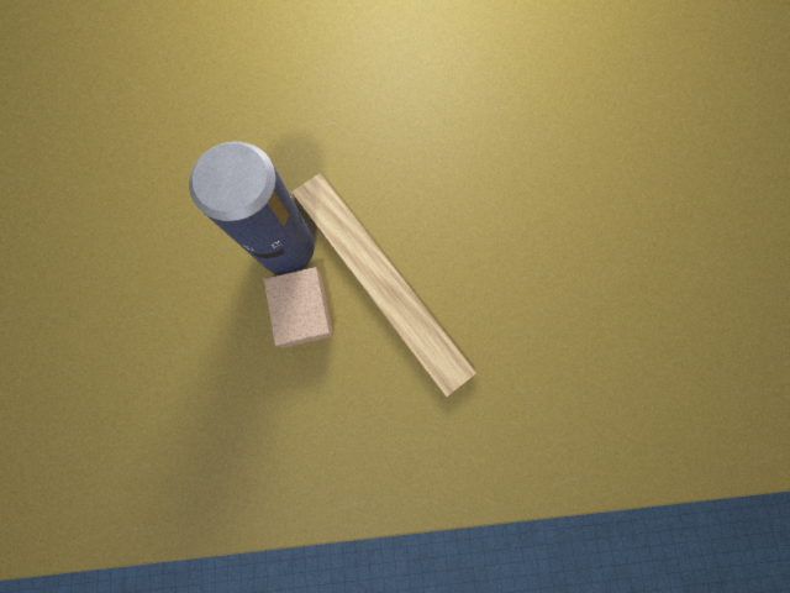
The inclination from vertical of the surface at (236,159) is 90°.
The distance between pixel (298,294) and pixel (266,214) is 0.100 m.
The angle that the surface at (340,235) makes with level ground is 0°.
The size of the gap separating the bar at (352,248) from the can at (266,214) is 0.008 m.
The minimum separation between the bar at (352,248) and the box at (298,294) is 0.024 m.
